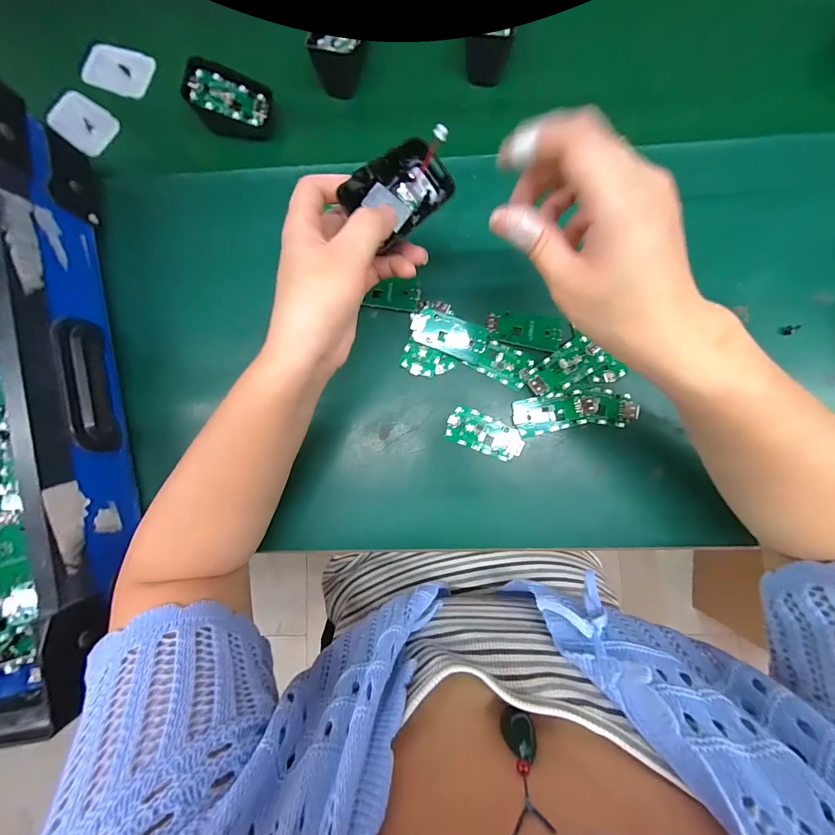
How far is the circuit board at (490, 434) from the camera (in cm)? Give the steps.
Endpoints: (447, 419), (523, 449)
Physical span: about 6.9 cm
Span in pixels = sqrt((523 - 447)^2 + (449 - 419)^2) = 82 px
Focal length: about 350 px
Depth = focal length * physical span / span in pixels = 350 * 6.9 / 82 = 29.5 cm
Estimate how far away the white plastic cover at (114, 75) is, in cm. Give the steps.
Endpoints: (85, 59), (151, 81)
Physical span: about 7.0 cm
Span in pixels = sqrt((151 - 85)^2 + (81 - 59)^2) = 70 px
Depth = focal length * physical span / span in pixels = 350 * 7.0 / 70 = 35.0 cm
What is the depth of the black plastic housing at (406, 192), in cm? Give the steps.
Endpoints: (348, 215), (448, 131)
Physical span: about 8.4 cm
Span in pixels = sqrt((448 - 348)^2 + (215 - 131)^2) = 131 px
Depth = focal length * physical span / span in pixels = 350 * 8.4 / 131 = 22.4 cm
